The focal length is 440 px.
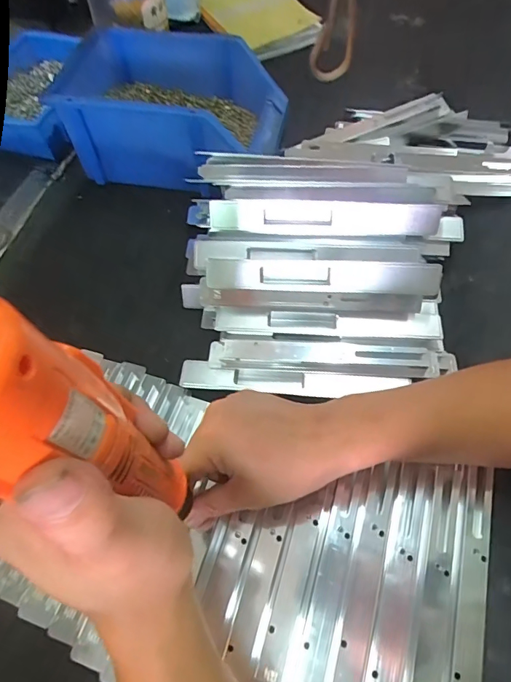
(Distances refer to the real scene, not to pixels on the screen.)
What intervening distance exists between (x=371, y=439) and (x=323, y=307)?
15.4cm

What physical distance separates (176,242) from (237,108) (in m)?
0.202

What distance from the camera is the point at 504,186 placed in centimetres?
50.1

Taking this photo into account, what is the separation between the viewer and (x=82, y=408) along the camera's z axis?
0.461 ft

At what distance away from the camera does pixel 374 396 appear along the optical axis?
1.051 ft

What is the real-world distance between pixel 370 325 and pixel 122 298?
10.17 inches

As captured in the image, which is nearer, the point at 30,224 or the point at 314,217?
the point at 314,217

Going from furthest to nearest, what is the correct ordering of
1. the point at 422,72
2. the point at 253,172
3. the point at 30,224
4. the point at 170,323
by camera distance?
the point at 422,72, the point at 30,224, the point at 170,323, the point at 253,172

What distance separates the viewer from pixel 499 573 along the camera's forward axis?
0.329m

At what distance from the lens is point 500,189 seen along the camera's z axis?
1.637 ft

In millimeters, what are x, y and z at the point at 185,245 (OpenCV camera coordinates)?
(-79, -109, 501)

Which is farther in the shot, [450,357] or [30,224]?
[30,224]

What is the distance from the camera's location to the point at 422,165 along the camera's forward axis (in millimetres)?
473

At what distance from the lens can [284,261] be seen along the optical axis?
398 millimetres

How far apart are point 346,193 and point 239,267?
0.116 metres

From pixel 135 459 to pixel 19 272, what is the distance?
0.385 meters

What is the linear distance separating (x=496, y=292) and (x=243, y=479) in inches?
13.09

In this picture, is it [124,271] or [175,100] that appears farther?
[175,100]

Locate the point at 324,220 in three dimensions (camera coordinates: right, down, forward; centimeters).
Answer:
(6.4, -11.2, 40.8)

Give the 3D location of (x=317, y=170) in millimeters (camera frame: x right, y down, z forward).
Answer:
(55, -152, 390)

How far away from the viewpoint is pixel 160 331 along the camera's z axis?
44.3 centimetres

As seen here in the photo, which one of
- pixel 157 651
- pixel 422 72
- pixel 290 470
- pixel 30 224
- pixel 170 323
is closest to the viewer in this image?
pixel 157 651

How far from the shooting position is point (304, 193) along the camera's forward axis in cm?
39.4
